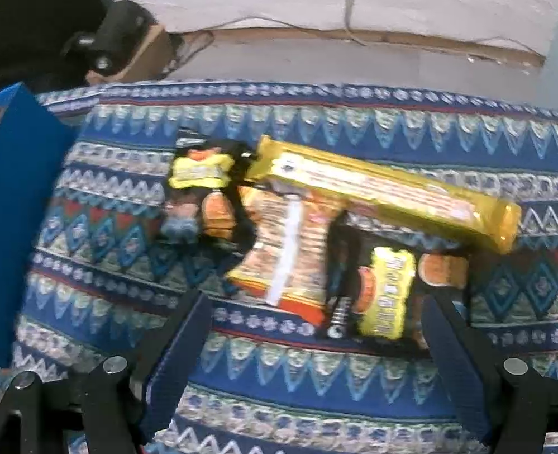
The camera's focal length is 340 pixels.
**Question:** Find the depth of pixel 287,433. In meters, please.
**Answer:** Close to 0.228 meters.

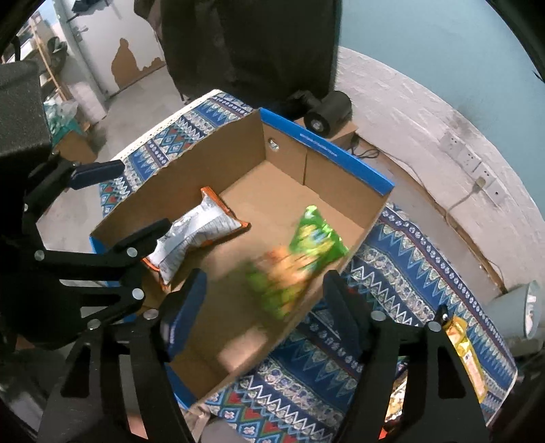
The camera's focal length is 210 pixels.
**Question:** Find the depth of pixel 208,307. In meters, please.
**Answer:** Close to 0.264 meters.

